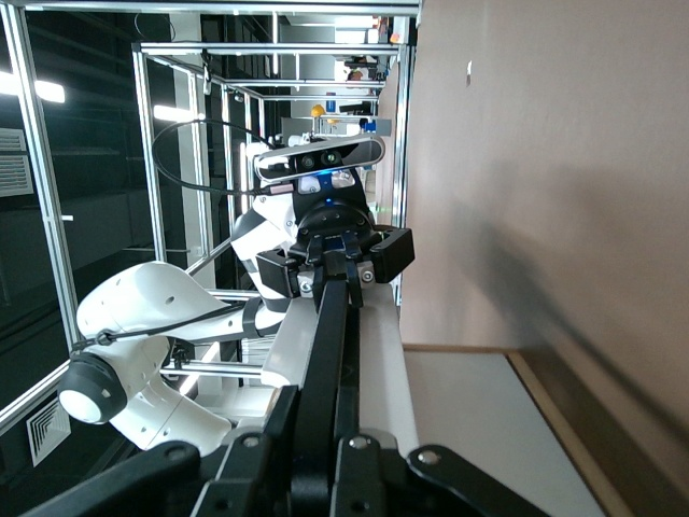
Euclidean distance the spot at pixel [544, 352] to the bar at [328, 333]	0.211 m.
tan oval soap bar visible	0.
